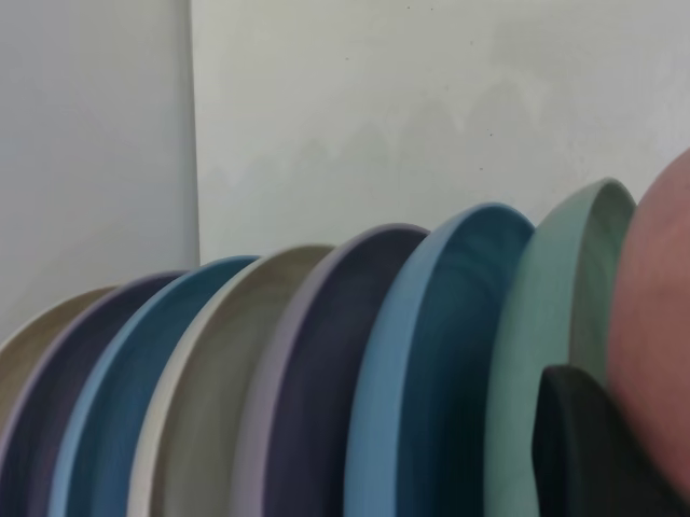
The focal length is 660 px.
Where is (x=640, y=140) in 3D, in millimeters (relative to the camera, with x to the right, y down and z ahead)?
(140, -61, 323)

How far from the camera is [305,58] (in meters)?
0.423

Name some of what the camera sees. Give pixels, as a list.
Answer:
- pink plate (658, 322)
- green plate (538, 354)

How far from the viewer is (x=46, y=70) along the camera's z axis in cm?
39.8

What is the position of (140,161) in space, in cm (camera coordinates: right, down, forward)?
(-14.4, -7.2, 45.2)

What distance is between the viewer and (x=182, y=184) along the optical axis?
471 millimetres

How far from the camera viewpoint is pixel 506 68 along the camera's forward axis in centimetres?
35.7

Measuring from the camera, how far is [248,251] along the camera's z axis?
0.443 metres

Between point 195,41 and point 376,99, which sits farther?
point 195,41

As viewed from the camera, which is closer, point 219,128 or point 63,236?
point 63,236

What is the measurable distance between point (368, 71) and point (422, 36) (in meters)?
0.038

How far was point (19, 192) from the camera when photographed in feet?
1.252

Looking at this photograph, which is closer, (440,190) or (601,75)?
(601,75)

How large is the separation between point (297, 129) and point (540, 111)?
6.12 inches

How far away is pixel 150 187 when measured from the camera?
0.458 metres

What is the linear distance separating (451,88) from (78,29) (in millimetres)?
236

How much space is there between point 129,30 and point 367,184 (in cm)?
19.9

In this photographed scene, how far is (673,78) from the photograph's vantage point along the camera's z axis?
31.7 centimetres
